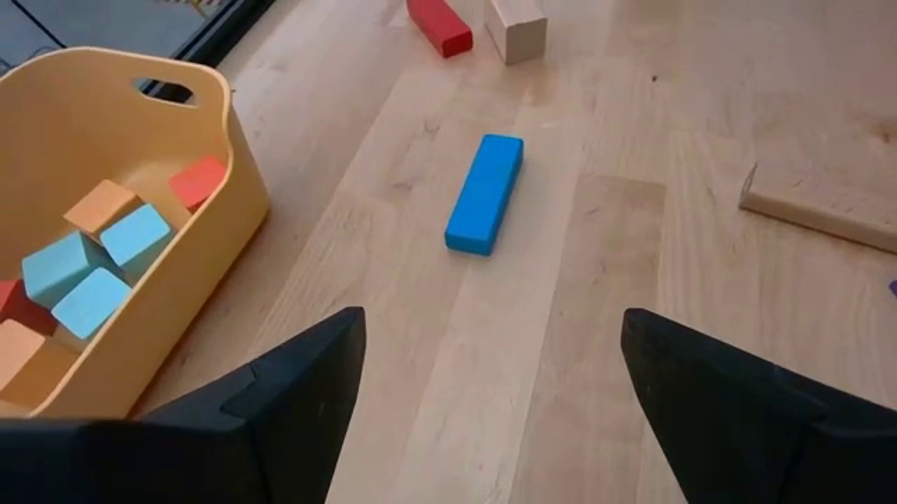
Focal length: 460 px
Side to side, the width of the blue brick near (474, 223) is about 2.5 cm.
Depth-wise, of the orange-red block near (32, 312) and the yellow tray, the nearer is the orange-red block.
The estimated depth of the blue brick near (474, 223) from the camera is 23.7 cm.
